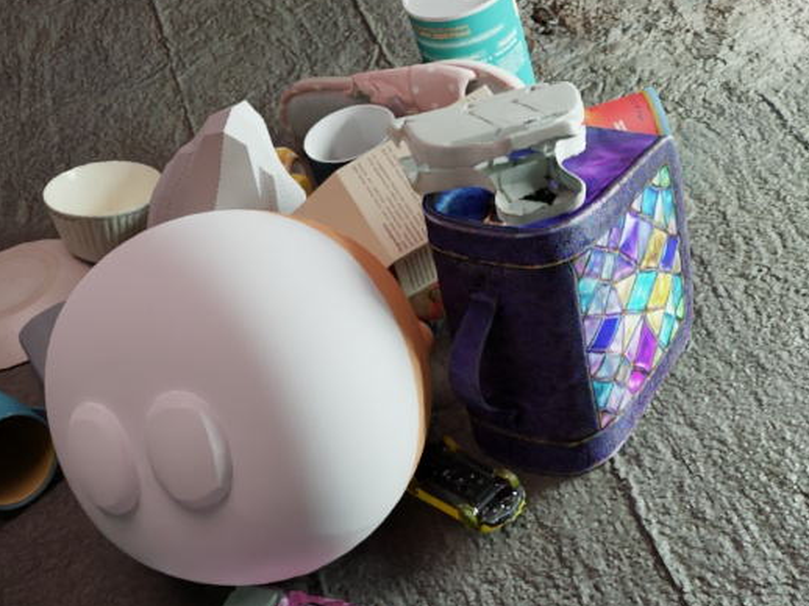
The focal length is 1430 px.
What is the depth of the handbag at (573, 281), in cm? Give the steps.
Opposite edges: (589, 127), (589, 470)
Actual size across the view ≈ 24.4 cm
Size in pixels = 470 − 127 = 343 px
Depth = focal length × actual size ÷ size in pixels = 1430 × 24.4 ÷ 343 = 101.7 cm
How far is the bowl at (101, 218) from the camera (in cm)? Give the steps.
Opposite edges: (42, 198), (151, 198)
Actual size across the view ≈ 10.6 cm
Size in pixels = 151 − 42 = 109 px
Depth = focal length × actual size ÷ size in pixels = 1430 × 10.6 ÷ 109 = 139.1 cm
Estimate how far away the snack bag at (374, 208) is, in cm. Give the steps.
Opposite edges: (312, 191), (437, 281)
Actual size across the view ≈ 12.2 cm
Size in pixels = √((437 − 312)² + (281 − 191)²) = 154 px
Depth = focal length × actual size ÷ size in pixels = 1430 × 12.2 ÷ 154 = 113.3 cm
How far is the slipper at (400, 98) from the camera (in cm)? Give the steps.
Opposite edges: (277, 109), (518, 78)
Actual size across the view ≈ 22.4 cm
Size in pixels = √((518 − 277)² + (109 − 78)²) = 243 px
Depth = focal length × actual size ÷ size in pixels = 1430 × 22.4 ÷ 243 = 131.8 cm
